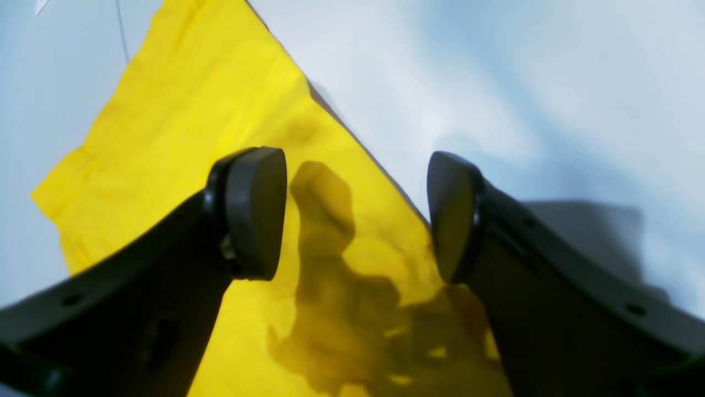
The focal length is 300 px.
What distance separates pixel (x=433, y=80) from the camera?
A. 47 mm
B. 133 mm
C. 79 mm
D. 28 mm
B.

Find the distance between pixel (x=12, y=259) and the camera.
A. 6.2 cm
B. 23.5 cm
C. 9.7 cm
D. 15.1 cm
B.

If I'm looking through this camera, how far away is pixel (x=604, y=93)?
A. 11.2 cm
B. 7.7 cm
A.

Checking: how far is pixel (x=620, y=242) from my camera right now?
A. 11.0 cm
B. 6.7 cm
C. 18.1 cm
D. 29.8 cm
A.

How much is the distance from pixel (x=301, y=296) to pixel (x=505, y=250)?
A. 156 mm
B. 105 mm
B.

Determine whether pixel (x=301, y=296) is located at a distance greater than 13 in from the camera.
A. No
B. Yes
A.

